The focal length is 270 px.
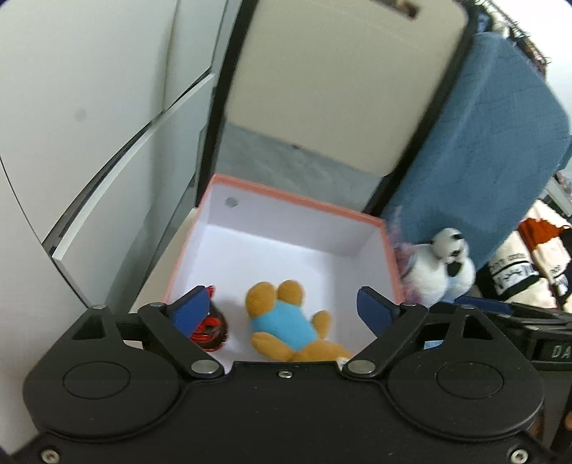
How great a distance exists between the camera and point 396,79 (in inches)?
13.56

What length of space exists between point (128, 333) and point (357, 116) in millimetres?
420

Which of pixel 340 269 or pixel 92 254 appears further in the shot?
pixel 340 269

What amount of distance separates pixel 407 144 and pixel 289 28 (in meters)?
0.269

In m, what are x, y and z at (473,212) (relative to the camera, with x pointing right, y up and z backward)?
(0.392, 0.032, -0.458)

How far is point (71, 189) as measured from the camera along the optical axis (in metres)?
0.272

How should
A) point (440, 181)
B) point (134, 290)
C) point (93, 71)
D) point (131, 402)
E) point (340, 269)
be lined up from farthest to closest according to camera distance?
point (134, 290)
point (340, 269)
point (440, 181)
point (93, 71)
point (131, 402)

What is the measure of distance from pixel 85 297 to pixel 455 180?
0.686 meters

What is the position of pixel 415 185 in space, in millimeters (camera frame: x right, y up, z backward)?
(228, 75, -426)

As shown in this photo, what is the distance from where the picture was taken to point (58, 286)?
0.279 meters

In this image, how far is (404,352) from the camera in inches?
2.70

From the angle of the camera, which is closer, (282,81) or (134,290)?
(282,81)

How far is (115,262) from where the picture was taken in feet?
1.500

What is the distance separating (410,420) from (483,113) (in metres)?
0.479

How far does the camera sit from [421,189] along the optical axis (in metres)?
0.430

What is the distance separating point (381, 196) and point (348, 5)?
0.340 metres

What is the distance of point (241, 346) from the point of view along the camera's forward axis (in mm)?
372

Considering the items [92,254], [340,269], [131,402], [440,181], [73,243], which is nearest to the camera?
[131,402]

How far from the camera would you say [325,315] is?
0.396 meters

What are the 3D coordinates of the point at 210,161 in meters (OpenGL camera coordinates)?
(-0.141, 0.123, -0.475)

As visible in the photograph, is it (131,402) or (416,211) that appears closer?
(131,402)

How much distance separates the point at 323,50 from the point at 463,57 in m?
0.228

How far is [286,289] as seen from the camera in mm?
382
